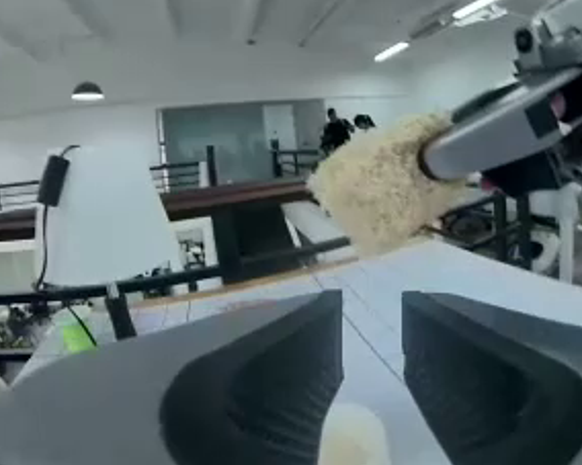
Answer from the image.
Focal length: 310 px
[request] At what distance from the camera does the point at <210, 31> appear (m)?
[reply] 4.89 meters
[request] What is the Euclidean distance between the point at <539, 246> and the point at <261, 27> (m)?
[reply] 5.24 meters
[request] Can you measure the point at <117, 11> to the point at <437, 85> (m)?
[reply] 5.75 meters
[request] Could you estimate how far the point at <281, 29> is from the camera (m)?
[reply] 4.76 meters
